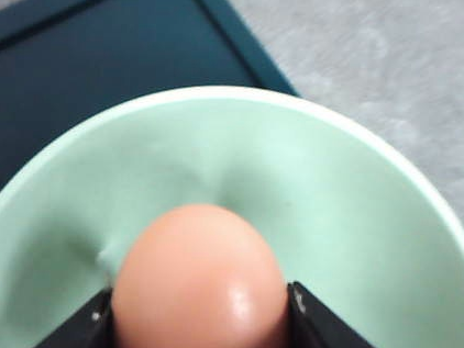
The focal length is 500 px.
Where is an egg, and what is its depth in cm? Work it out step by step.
Location: (199, 302)
Opposite edges: (113, 324), (288, 324)
Size in the image = 288 - 113 = 175 px
Real size ≈ 3.8 cm
Depth = focal length × real size / size in the image = 500 × 3.8 / 175 = 10.9 cm
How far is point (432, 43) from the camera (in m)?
0.22
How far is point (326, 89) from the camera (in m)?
0.21
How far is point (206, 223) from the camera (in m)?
0.11
